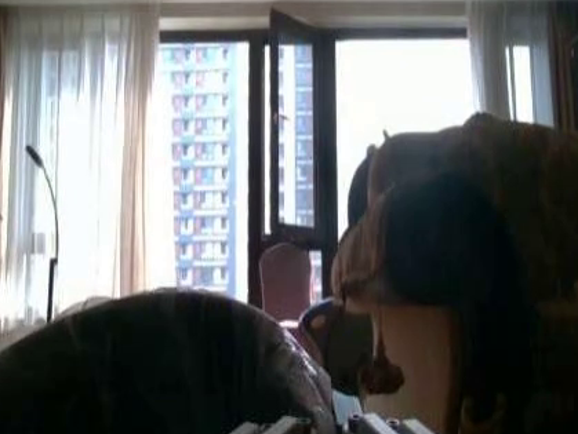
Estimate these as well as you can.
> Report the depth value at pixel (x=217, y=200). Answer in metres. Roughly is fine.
Approx. 3.72 metres.
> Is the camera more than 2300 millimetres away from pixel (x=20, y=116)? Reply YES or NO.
YES.
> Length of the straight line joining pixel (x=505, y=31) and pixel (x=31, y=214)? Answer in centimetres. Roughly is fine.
Approx. 400 centimetres.
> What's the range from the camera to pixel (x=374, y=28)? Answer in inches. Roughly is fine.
Approx. 156 inches.
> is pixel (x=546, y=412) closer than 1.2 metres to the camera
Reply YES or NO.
YES.
